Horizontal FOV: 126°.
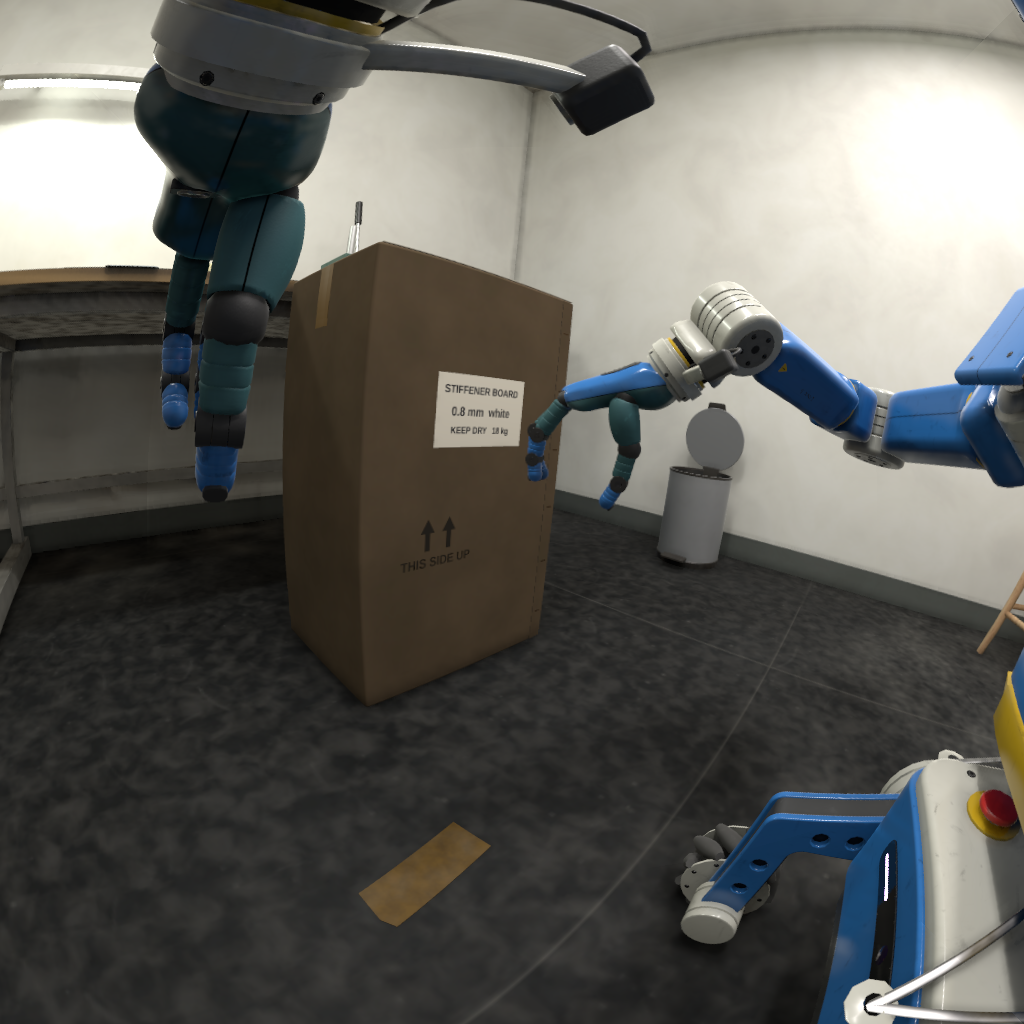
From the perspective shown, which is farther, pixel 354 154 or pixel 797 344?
pixel 354 154

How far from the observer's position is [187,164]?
3.03 inches

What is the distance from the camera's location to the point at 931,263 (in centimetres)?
103.6

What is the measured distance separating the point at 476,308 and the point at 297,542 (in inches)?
21.52

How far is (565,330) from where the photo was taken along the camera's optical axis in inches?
34.94

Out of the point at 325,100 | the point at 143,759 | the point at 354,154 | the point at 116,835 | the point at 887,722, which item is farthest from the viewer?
the point at 354,154

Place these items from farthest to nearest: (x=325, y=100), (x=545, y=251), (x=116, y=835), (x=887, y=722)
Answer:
(x=545, y=251)
(x=887, y=722)
(x=116, y=835)
(x=325, y=100)

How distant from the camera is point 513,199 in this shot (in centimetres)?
224.3

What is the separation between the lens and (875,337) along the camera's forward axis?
126.7 centimetres

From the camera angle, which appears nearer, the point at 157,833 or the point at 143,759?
the point at 157,833

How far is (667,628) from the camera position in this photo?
3.720 feet

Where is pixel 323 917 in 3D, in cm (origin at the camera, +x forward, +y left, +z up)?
(33.7, 20.3, -43.7)

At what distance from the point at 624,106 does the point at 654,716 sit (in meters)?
0.87

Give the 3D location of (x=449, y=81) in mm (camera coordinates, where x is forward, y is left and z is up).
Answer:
(1693, 330, 2271)

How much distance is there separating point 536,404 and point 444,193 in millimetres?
1773

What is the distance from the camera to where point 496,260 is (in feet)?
7.48

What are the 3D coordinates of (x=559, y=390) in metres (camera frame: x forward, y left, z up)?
(0.915, -0.096, 0.246)

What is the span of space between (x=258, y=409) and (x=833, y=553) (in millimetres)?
2295

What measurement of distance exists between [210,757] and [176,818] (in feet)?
0.43

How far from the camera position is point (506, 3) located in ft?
4.17

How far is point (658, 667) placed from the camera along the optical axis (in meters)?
0.94

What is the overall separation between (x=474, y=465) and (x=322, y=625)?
0.41 meters

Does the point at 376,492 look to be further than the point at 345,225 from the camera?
No
